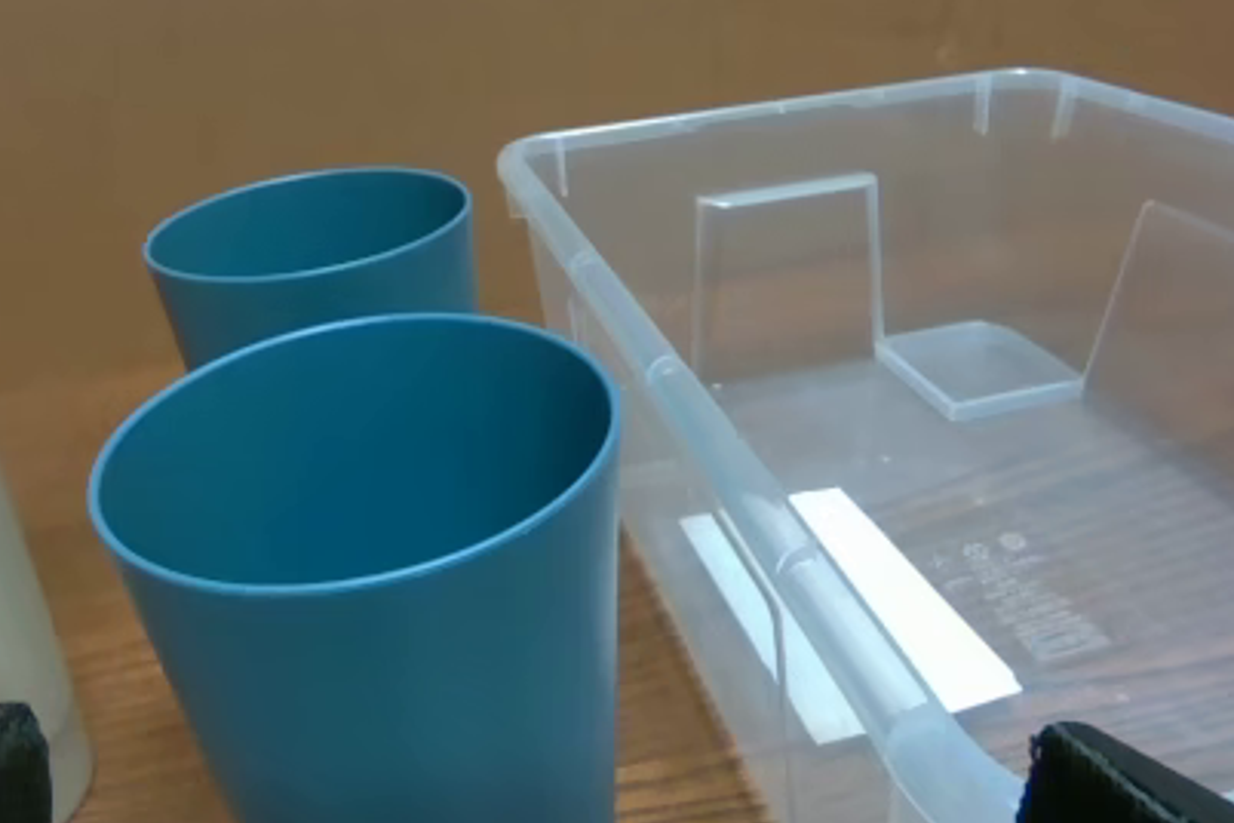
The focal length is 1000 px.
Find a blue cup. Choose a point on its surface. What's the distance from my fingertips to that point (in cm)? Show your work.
Where the fingertips would meet: pixel (536, 758), depth ≈ 9.5 cm
Blue cup: pixel (351, 492), depth ≈ 22.1 cm
Forward = object depth − fingertip depth = 22.1 − 9.5 = 12.6 cm
Right of the fingertips ≈ -4.2 cm
Down from the fingertips ≈ -1.4 cm
Straight-line distance = √(forward² + right² + down²) = √(12.6² + (-4.2)² + (-1.4)²) = 13.4 cm
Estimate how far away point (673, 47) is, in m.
0.574
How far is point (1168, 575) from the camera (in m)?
0.358
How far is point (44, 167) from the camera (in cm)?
53.7
